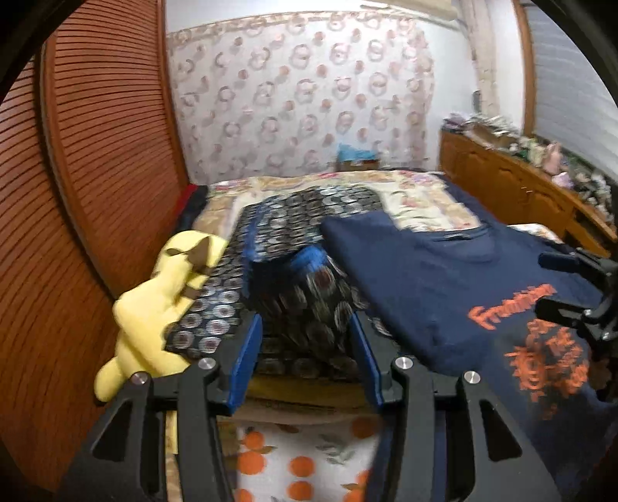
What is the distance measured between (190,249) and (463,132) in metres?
2.185

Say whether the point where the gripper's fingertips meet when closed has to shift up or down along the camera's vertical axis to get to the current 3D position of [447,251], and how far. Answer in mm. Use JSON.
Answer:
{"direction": "up", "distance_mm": 43}

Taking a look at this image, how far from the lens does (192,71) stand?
1.342m

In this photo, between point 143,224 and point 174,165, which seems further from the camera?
point 174,165

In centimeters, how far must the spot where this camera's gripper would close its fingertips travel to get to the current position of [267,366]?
4.3

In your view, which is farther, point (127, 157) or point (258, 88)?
point (258, 88)

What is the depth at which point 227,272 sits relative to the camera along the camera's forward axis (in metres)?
0.190

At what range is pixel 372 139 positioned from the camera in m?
1.858

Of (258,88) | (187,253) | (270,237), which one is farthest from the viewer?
(258,88)

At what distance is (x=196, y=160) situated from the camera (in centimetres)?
185.0

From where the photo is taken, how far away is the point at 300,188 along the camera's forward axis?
3.992 feet

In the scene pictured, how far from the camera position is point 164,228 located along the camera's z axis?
0.839 m

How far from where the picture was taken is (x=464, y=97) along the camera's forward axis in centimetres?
154.1

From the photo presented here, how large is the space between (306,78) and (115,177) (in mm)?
1662

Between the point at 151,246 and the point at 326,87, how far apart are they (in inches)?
68.92

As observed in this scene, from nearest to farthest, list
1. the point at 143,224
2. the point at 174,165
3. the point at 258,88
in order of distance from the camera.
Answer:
the point at 143,224 < the point at 174,165 < the point at 258,88

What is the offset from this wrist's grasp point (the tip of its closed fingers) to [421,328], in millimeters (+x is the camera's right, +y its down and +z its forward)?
(91, 22, 36)

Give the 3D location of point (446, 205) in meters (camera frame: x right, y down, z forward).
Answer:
(0.697, -0.256, 1.016)

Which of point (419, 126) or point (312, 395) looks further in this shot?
point (419, 126)

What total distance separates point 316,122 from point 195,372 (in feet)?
6.767

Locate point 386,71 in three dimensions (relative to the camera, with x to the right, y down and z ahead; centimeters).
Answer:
(67.2, -156.6, 146.4)

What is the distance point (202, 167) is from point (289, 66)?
116.3 cm

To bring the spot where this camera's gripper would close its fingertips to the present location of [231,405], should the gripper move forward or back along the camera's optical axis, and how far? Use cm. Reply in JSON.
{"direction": "back", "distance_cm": 7.2}

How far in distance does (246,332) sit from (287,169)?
6.791 feet

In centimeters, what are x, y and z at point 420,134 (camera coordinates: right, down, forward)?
(105.4, -112.5, 179.4)

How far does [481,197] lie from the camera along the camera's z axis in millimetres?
1486

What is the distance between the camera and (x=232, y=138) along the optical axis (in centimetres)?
177.1
